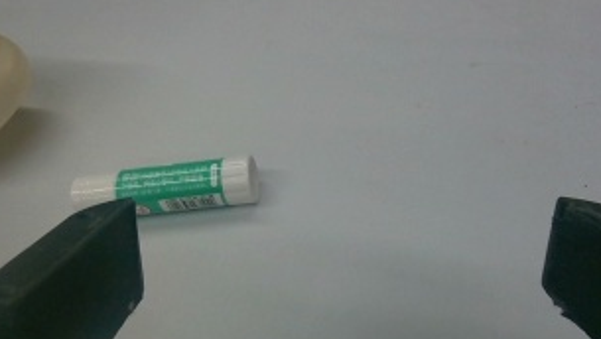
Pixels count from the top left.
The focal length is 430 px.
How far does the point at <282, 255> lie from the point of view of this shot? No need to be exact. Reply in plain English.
21 centimetres.
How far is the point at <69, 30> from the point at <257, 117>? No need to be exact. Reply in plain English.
Close to 23 centimetres.
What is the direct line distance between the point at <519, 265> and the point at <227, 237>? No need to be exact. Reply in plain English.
Best guess: 14 centimetres.
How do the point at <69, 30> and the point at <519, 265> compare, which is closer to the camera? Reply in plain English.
Going with the point at <519, 265>.
